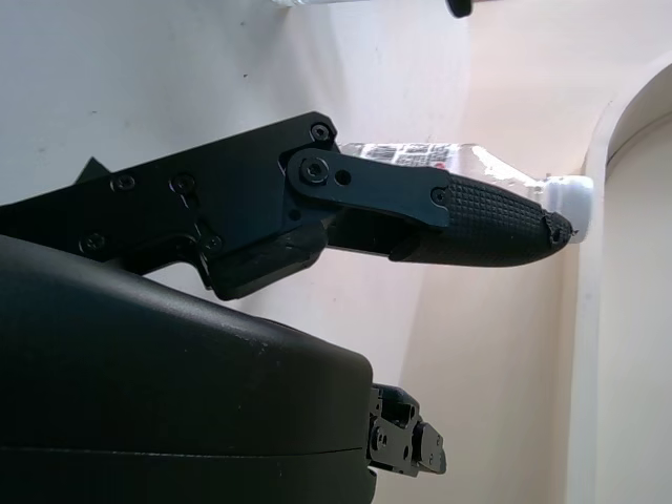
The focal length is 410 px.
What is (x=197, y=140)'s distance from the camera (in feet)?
0.618

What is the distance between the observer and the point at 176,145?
0.177 metres

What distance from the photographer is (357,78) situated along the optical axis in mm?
342

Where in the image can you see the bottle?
[478,162]

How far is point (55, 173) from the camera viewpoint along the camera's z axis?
0.132m
